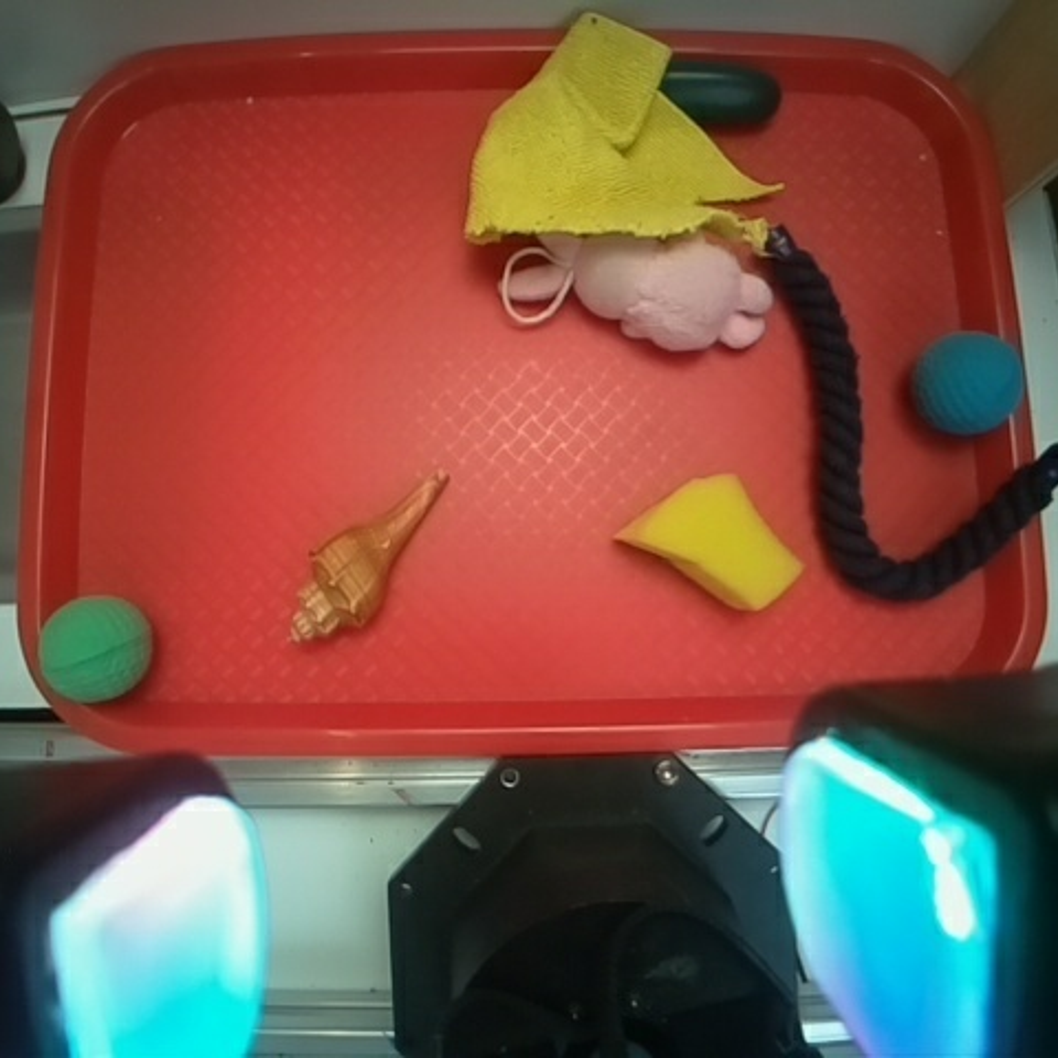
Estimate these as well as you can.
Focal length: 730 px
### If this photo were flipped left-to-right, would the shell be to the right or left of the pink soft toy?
right

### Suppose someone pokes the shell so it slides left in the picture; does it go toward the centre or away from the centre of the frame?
away from the centre

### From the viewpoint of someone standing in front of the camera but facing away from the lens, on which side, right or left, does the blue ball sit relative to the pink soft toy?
right

